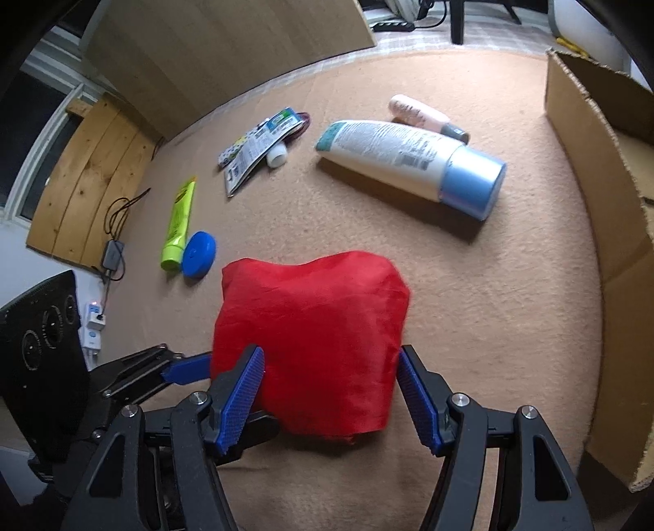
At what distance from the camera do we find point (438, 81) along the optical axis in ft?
0.543

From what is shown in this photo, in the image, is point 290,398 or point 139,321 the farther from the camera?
point 139,321

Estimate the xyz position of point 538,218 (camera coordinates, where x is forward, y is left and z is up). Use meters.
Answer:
(0.111, -0.129, 0.039)

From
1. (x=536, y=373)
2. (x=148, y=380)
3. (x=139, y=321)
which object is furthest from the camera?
(x=139, y=321)

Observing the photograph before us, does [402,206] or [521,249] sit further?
[402,206]

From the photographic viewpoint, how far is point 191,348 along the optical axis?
219 millimetres

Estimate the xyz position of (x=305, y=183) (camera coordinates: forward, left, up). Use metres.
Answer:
(0.200, 0.020, 0.084)

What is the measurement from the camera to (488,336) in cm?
11.4

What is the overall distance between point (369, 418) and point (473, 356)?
0.064m

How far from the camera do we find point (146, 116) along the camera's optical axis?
0.403 m

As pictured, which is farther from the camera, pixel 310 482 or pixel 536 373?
pixel 310 482

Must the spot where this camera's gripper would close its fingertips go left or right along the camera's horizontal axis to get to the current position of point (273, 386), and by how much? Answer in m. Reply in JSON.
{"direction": "left", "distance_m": 0.030}

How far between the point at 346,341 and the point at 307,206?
0.122 meters

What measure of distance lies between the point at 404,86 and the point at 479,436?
0.890 ft

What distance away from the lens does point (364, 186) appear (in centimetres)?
17.3

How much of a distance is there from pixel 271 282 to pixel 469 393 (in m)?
0.123

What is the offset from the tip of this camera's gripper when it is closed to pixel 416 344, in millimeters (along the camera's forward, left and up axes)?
(2, -48, 2)

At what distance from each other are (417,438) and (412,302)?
0.263 feet

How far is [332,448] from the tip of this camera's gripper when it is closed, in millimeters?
70

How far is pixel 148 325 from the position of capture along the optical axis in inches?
10.92

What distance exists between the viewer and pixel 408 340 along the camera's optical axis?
134 millimetres

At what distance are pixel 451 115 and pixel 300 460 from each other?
28.6 cm

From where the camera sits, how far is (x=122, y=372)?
122 millimetres

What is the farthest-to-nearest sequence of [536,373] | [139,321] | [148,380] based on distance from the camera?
[139,321], [148,380], [536,373]

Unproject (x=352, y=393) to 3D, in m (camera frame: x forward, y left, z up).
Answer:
(0.106, -0.011, -0.050)

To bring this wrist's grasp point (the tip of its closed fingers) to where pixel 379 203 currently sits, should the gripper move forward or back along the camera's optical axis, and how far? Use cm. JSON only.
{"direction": "forward", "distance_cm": 3.4}

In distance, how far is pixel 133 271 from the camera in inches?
13.91
